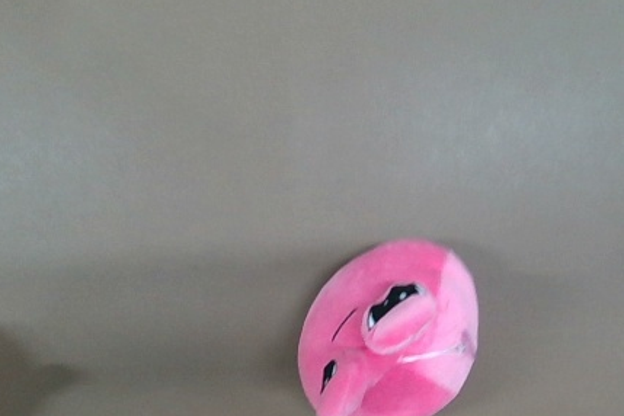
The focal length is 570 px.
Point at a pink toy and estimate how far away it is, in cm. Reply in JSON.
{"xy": [389, 335], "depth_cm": 41.0}
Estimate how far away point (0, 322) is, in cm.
61.7
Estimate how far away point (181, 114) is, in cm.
56.1
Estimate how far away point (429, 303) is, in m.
0.42
